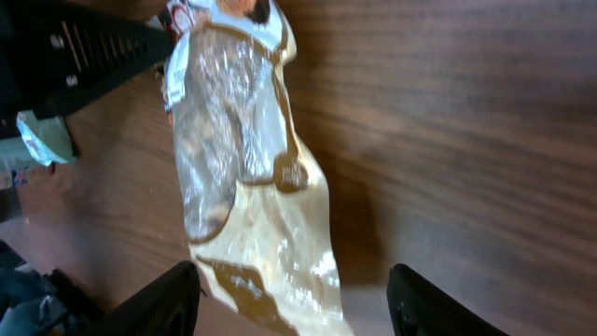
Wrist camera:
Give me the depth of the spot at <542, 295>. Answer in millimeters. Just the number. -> 139
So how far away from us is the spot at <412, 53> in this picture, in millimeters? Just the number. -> 139
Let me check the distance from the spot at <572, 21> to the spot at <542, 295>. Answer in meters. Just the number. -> 0.117
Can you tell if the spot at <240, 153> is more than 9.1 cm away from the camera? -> yes
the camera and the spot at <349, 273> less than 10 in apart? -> yes
